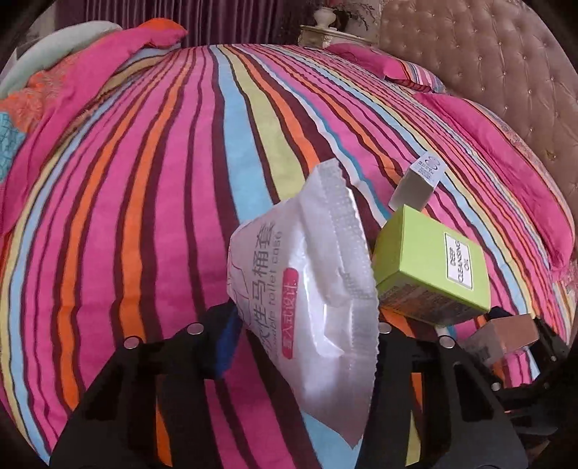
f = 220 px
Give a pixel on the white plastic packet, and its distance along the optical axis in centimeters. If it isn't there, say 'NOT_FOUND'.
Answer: (310, 260), 6.9 cm
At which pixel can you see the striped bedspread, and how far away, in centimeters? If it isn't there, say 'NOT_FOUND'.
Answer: (144, 216), 15.1 cm
